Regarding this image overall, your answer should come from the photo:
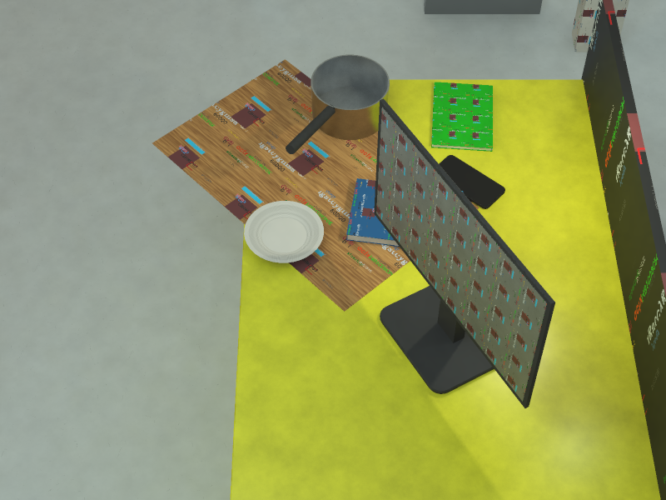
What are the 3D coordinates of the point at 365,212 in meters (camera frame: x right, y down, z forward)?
(0.066, -0.078, 2.511)

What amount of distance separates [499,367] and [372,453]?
0.28 meters

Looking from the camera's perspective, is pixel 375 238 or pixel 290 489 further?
pixel 375 238

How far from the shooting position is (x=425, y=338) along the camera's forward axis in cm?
233.2

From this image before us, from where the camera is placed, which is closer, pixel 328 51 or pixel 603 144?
pixel 603 144

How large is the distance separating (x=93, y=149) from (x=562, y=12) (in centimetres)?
152.5

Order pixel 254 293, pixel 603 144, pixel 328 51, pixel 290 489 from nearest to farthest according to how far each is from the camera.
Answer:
pixel 290 489
pixel 254 293
pixel 603 144
pixel 328 51

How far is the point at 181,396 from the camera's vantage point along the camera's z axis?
2993mm

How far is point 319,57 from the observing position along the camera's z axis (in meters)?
3.73

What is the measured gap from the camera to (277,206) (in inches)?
99.42

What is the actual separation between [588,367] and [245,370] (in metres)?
0.65

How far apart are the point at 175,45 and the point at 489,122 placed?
1403mm

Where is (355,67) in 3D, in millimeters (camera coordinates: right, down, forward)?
(49, -403, 2713)

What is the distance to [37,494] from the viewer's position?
2.83 metres

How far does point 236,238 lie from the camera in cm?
329.6

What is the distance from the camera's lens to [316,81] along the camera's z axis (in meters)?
2.68

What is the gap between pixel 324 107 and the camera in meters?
2.61
